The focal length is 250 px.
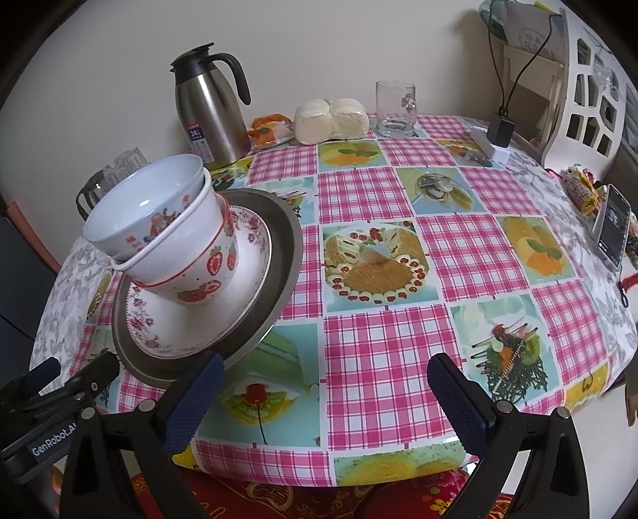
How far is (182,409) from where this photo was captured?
2.55 inches

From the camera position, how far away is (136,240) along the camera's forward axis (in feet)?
0.401

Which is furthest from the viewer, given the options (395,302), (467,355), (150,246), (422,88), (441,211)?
(422,88)

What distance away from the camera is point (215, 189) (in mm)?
391

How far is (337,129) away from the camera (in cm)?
40.8

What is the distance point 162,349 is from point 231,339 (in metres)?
0.082

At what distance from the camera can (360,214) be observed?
11.96 inches

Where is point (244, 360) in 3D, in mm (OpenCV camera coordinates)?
(-74, 75, 216)

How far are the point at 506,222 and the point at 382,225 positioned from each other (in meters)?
0.187

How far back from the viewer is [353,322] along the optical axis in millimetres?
225

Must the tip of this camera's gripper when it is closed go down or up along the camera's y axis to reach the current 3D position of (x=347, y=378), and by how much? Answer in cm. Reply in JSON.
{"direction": "down", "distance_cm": 4.6}

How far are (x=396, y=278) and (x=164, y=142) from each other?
75.1cm

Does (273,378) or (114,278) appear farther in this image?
(114,278)

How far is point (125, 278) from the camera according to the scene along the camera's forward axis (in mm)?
224

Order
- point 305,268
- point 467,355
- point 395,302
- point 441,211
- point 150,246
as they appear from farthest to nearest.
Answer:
point 441,211, point 305,268, point 395,302, point 467,355, point 150,246

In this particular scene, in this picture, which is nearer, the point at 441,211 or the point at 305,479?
the point at 305,479

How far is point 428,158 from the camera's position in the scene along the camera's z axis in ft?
1.186

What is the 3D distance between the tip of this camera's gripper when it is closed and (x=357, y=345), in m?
0.090

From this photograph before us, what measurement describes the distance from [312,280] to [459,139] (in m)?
0.461

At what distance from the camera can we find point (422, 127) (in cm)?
45.5

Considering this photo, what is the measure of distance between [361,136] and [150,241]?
435 mm

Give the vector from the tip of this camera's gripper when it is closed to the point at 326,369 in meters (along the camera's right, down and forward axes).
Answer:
(0.002, 0.040, 0.074)

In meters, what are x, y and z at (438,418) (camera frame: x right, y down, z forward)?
(0.094, 0.112, 0.162)

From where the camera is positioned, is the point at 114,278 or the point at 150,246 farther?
the point at 114,278

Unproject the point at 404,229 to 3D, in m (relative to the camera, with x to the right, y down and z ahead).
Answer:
(0.099, -0.063, 0.282)

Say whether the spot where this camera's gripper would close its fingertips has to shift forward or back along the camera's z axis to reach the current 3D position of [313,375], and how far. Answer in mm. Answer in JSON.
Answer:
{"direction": "forward", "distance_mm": 72}

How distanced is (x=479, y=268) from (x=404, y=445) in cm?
19.9
